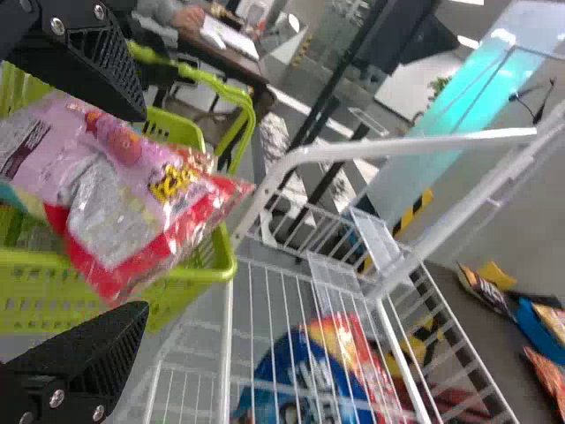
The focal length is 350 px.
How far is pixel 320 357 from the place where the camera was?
427mm

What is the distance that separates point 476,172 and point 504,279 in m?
0.564

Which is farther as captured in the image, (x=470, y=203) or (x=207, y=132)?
(x=207, y=132)

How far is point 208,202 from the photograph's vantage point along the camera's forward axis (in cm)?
30.4

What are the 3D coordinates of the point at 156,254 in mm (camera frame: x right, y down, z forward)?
(-103, 36, 277)

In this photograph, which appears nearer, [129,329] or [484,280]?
[129,329]

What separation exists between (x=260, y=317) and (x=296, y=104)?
13.073 ft

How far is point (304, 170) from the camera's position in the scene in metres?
3.364

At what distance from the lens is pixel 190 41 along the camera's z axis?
1.177 metres

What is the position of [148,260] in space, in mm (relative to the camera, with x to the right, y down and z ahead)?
(-109, 40, 275)

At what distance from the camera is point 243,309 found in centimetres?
166.8

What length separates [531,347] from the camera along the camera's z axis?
1129 mm

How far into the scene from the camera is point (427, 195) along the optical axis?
1952mm

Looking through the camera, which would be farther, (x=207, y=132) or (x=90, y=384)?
(x=207, y=132)

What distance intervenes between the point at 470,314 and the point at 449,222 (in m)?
0.799

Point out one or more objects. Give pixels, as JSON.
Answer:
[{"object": "pink bag", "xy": [116, 194]}]

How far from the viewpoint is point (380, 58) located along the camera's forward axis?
5.559 ft

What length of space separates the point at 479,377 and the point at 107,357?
1.017 metres
